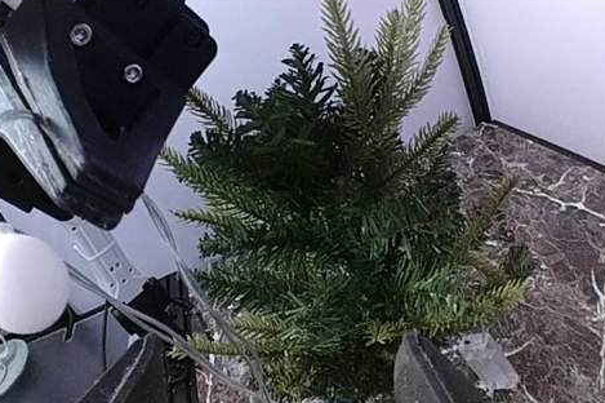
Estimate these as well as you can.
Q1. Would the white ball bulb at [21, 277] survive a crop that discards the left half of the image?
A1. No.

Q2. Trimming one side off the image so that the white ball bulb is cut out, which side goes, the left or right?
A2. Left.

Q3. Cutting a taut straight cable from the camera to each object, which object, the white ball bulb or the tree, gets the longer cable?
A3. The tree.

